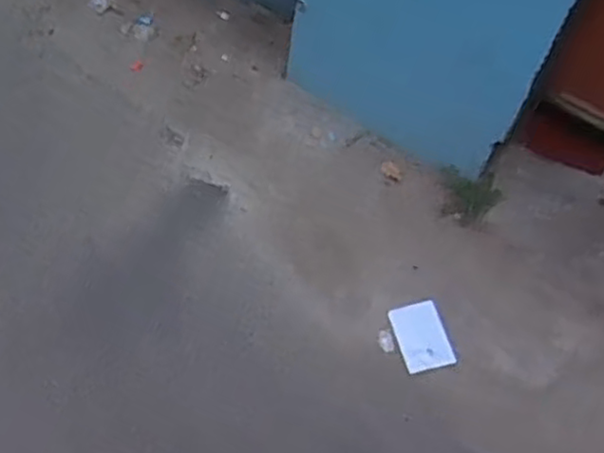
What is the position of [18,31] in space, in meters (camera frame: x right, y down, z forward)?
(-0.794, -0.544, 1.916)

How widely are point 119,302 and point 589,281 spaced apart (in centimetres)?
103.5

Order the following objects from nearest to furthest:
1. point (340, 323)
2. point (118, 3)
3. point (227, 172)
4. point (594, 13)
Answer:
point (594, 13), point (340, 323), point (227, 172), point (118, 3)

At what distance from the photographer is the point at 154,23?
2013 millimetres

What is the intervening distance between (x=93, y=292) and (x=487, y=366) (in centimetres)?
86.1

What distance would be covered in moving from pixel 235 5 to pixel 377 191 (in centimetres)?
76.5

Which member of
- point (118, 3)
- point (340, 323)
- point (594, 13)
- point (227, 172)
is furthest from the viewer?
point (118, 3)

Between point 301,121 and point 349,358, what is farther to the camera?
point 301,121

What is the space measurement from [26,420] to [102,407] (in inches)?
5.84

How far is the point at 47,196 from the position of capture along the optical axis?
1668 mm

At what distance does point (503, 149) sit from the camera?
5.511 feet

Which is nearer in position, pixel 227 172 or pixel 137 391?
pixel 137 391

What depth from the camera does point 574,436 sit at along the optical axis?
1.491m

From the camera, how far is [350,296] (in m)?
1.601

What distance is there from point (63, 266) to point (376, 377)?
0.729 metres

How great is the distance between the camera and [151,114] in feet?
5.987

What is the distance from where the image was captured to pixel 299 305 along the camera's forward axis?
1.583 m

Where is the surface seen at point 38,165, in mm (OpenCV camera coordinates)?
(-643, -147, 1699)

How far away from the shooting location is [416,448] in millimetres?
1449

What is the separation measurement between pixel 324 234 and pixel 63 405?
67.6cm

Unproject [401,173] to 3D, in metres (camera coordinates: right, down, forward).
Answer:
(0.239, -0.130, 1.755)

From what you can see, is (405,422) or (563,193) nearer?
(405,422)

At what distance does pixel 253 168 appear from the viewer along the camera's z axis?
5.774 feet
